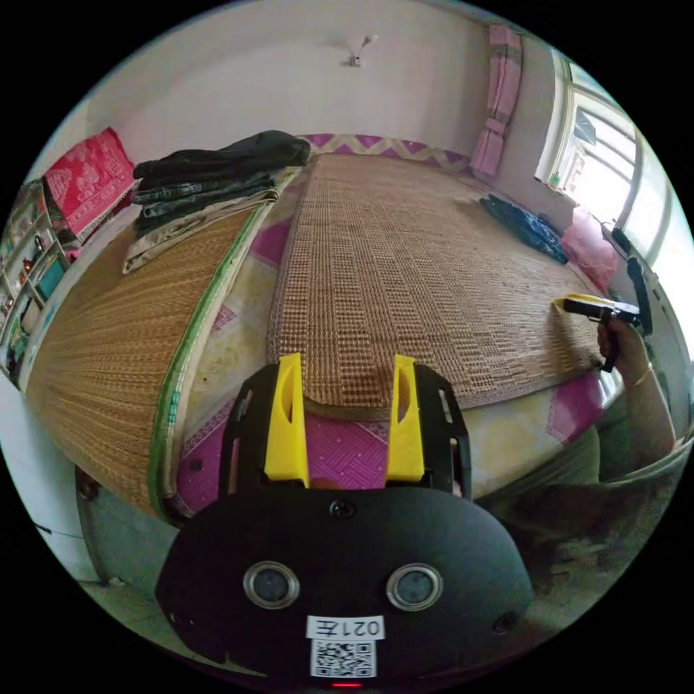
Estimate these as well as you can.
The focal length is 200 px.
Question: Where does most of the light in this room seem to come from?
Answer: It seems to come from the bright window on the right side.

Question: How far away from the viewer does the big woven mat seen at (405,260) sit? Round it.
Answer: 33 centimeters

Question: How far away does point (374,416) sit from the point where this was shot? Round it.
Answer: 19 centimeters

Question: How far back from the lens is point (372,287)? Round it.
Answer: 28 centimeters

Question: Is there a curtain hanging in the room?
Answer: Yes, a pink curtain hangs by the wall near the window.

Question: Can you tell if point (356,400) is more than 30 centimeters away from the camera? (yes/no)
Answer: no

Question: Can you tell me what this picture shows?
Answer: It is a fisheye view of a room with woven mats, a stack of folded dark clothes on the left, a bright window on the right, and a black gripper with yellow fingers in front, while a person's hand holds another device at the right.

